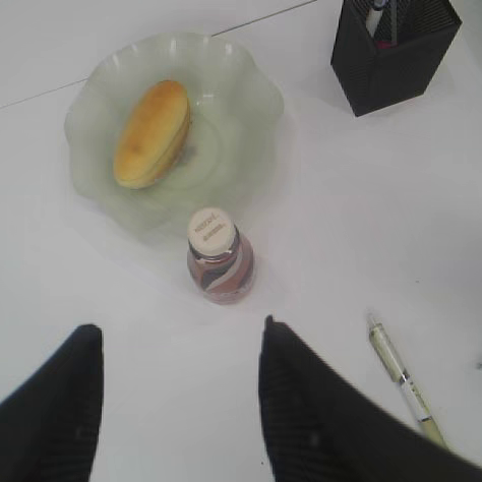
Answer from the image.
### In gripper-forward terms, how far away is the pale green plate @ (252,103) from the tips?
41.5 centimeters

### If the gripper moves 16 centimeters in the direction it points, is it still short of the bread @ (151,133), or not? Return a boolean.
true

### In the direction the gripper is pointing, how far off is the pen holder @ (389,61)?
35.9 centimeters

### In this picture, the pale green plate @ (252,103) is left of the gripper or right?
right

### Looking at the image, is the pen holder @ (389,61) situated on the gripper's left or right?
right

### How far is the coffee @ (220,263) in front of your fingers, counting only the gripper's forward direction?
23.0 centimeters

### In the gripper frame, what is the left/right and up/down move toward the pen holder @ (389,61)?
18.4 centimeters to the right, 5.0 centimeters up

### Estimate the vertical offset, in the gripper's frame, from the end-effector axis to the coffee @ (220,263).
8.3 centimeters down

